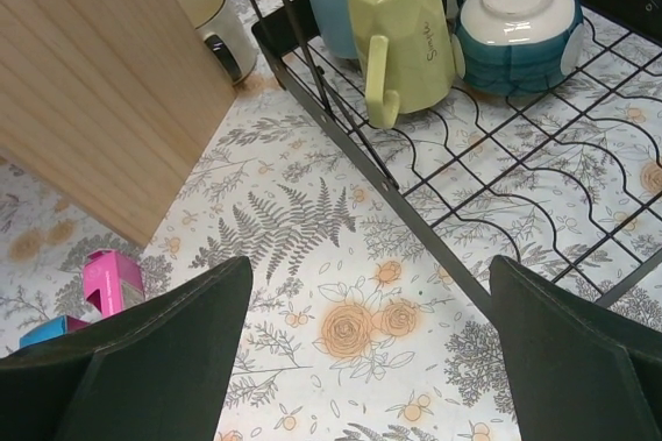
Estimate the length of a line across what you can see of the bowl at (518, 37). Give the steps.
Actual span ≈ 10.5 cm
Edges: (454, 34), (583, 34)
Span in pixels = 583 - 454 = 129 px
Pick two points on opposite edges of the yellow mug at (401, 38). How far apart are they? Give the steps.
Actual span ≈ 7.5 cm
Edges: (356, 47), (447, 30)
Span in pixels = sqrt((447 - 356)^2 + (47 - 30)^2) = 93 px
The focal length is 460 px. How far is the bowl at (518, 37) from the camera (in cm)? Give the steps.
Depth = focal length * actual span / span in pixels = 460 * 10.5 / 129 = 37.4 cm
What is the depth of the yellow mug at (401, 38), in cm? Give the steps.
Depth = focal length * actual span / span in pixels = 460 * 7.5 / 93 = 37.1 cm
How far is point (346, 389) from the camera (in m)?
0.330
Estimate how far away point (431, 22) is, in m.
0.355
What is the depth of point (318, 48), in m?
0.513
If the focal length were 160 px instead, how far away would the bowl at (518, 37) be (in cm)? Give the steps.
Depth = focal length * actual span / span in pixels = 160 * 10.5 / 129 = 13.0 cm
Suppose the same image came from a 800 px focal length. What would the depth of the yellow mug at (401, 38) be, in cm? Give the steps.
Depth = focal length * actual span / span in pixels = 800 * 7.5 / 93 = 64.5 cm
